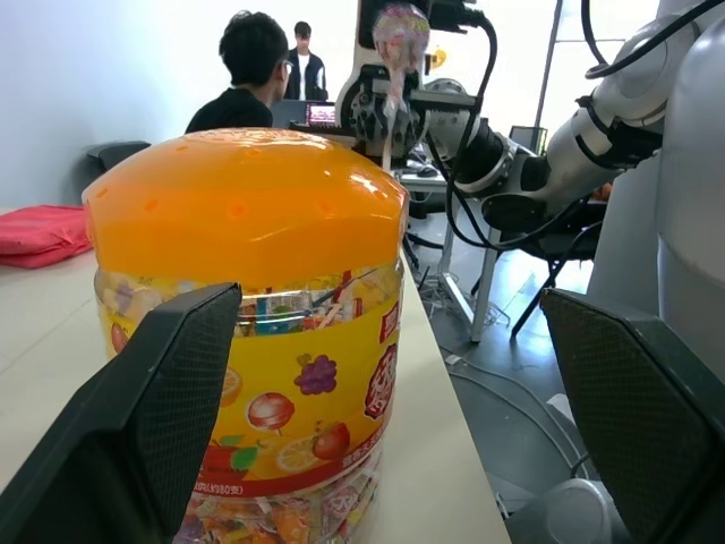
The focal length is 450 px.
Q: How far is the jar located at (x=252, y=341) from me, looking through this camera?
A: Approximately 14.2 centimeters.
